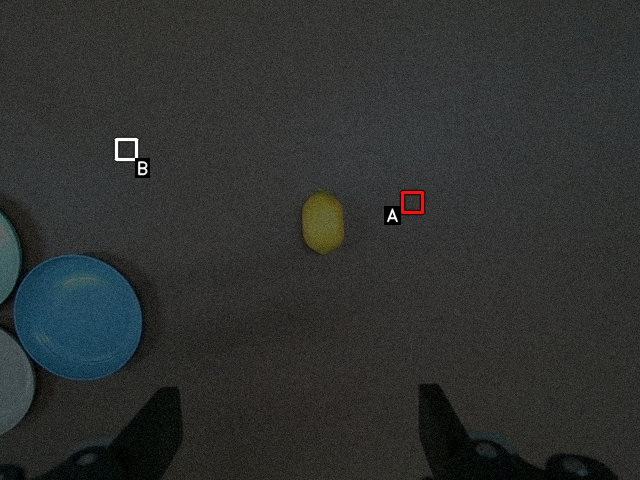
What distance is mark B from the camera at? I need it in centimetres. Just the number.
60.8
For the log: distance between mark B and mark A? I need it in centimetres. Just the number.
43.4
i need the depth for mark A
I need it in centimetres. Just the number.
59.7
